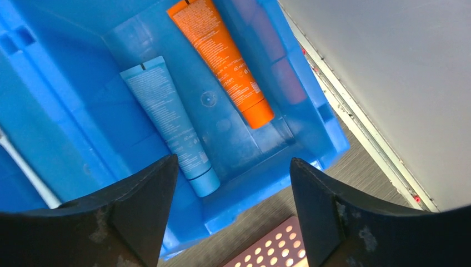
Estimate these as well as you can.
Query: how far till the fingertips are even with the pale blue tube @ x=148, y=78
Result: ~11.7 cm
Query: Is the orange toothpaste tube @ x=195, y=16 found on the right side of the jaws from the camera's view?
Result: No
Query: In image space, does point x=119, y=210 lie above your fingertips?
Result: No
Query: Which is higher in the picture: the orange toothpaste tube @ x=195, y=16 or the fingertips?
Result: The orange toothpaste tube @ x=195, y=16
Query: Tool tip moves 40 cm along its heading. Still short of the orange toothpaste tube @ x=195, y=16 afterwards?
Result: No
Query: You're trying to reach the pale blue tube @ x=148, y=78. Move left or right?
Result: Left
